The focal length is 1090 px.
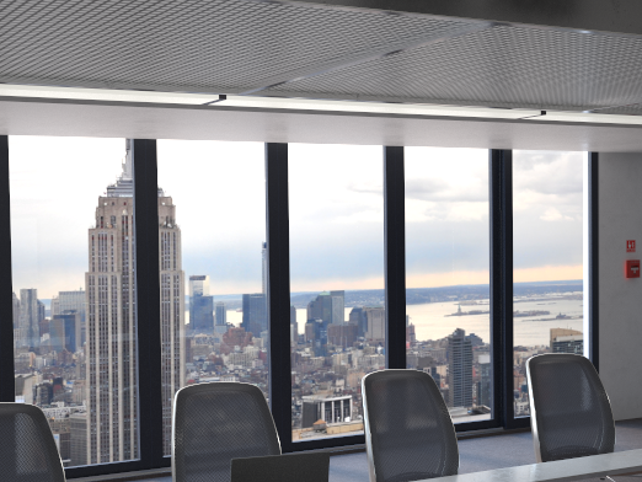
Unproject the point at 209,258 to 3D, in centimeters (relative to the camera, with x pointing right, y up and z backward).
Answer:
(-87, -14, -848)

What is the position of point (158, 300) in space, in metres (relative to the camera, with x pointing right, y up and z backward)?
(-1.24, -0.45, -8.22)

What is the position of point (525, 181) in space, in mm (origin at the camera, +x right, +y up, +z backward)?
(1839, 533, -10117)

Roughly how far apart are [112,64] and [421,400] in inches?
97.6

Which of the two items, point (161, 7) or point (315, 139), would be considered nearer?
point (161, 7)

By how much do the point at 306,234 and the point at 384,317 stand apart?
1048 mm

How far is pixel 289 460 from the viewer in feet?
12.5

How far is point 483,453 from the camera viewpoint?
357 inches

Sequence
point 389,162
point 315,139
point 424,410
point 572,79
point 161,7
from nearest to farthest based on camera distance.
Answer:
point 161,7, point 572,79, point 424,410, point 315,139, point 389,162

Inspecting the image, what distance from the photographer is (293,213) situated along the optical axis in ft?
29.2

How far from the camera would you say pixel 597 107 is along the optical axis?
182 inches

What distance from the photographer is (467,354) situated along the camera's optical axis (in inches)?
387

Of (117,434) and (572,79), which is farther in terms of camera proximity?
(117,434)

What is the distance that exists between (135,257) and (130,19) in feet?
18.5

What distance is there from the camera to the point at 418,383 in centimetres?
512

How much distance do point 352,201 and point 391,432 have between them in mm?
4423

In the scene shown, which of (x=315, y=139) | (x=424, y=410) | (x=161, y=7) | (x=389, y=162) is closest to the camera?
(x=161, y=7)

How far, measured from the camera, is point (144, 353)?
816cm

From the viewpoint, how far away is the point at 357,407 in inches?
362

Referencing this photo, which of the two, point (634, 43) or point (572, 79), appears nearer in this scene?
point (634, 43)

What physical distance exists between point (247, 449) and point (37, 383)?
3.58 meters

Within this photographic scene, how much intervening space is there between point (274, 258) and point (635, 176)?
4.00 m

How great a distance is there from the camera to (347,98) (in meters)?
4.07
